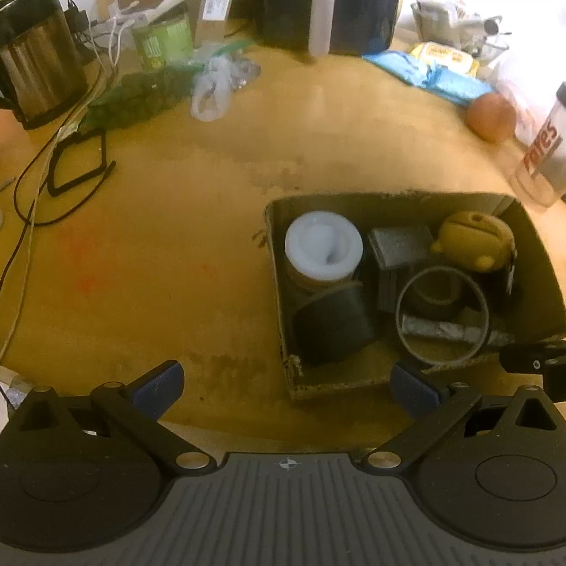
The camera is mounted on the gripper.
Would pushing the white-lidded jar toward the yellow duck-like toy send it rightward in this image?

Yes

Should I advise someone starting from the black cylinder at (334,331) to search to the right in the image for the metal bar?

Yes

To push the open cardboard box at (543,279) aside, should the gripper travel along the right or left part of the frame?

Right

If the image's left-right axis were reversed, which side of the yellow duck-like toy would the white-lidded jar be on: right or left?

Right

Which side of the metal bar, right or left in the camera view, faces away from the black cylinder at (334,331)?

Right

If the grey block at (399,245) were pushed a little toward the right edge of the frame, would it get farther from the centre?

Yes

